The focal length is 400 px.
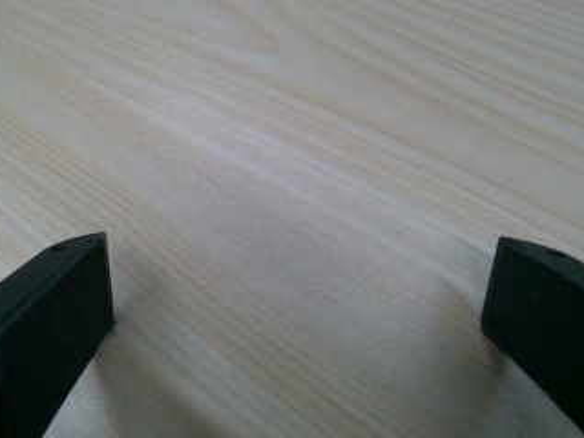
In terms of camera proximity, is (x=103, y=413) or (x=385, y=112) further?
(x=385, y=112)

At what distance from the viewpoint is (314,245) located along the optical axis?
108 mm

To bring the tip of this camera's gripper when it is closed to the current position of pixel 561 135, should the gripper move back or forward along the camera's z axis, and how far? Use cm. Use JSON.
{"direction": "forward", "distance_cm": 2.0}

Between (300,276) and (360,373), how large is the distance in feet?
0.088

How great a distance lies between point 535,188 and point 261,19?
110 mm

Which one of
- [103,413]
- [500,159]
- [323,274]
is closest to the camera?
[103,413]

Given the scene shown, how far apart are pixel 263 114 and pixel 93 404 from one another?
9.4 cm

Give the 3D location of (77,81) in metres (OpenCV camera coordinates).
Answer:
(-0.073, -0.047, 0.129)

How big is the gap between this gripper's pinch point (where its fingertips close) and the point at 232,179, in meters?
0.024

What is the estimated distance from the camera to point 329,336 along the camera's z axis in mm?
97

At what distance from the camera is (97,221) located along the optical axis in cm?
10.5

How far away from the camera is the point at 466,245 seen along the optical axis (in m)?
0.112

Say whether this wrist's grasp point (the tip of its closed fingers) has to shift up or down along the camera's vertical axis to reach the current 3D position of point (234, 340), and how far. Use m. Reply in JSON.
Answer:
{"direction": "down", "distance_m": 0.022}

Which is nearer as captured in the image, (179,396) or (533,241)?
(179,396)

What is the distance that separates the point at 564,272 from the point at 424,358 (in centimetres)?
3.8

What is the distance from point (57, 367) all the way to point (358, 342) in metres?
0.065

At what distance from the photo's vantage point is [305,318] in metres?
0.098

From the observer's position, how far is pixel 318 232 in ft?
0.360

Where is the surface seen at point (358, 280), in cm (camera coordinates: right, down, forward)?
(1.7, 1.6, 10.4)

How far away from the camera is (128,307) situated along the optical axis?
9.5 centimetres

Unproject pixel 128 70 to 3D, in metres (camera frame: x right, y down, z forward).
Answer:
(-0.057, -0.052, 0.133)

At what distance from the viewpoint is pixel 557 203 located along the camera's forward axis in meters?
0.121

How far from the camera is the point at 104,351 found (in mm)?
90

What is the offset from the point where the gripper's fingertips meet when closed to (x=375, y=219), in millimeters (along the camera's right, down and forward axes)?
(24, -6, 1)

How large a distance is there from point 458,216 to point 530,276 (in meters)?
0.041

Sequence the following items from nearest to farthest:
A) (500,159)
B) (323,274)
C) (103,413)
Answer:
(103,413), (323,274), (500,159)

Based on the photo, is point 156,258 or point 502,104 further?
point 502,104
